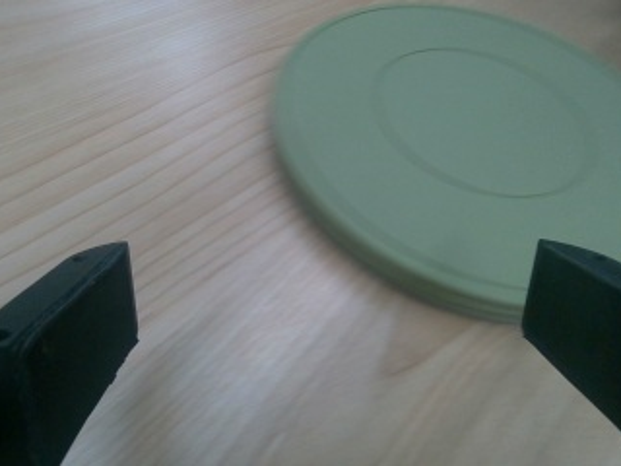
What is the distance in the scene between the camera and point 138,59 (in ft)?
0.586

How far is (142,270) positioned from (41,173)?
5.4 centimetres

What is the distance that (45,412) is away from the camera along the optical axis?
58 millimetres

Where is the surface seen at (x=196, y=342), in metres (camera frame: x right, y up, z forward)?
(-0.032, -0.031, 0.115)

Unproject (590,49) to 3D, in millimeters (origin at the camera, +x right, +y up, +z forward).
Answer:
(151, 99, 236)

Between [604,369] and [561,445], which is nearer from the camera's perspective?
[604,369]

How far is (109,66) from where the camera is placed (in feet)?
0.567

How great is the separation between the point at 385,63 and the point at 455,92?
32 mm

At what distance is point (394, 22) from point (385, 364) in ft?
0.529

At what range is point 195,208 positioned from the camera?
0.457 feet

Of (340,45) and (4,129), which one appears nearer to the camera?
(4,129)

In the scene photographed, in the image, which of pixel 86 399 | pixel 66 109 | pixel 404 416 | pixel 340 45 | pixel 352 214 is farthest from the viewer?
pixel 340 45

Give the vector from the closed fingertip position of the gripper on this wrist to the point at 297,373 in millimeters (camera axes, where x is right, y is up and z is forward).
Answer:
(-6, -32, 2)

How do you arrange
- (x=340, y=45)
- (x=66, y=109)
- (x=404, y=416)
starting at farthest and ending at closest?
1. (x=340, y=45)
2. (x=66, y=109)
3. (x=404, y=416)

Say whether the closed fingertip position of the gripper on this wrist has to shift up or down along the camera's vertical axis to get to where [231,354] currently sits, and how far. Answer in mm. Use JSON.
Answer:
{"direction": "down", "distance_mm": 27}

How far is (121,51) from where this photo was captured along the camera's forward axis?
18.0 centimetres

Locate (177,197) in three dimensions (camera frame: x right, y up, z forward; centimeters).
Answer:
(-4.6, 1.2, 14.1)

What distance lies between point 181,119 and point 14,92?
2.66 inches

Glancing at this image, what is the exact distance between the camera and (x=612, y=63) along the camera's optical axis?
0.231m

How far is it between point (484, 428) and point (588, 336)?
5.1cm

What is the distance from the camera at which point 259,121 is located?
167 millimetres

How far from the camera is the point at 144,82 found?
0.171 m

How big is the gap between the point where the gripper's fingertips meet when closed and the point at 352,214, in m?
0.027

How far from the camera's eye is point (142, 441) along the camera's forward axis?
99mm

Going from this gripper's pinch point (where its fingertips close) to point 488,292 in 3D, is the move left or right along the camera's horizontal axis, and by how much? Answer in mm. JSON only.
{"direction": "right", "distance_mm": 49}

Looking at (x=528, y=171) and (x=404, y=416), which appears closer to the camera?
(x=404, y=416)

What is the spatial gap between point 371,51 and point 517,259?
10.8cm
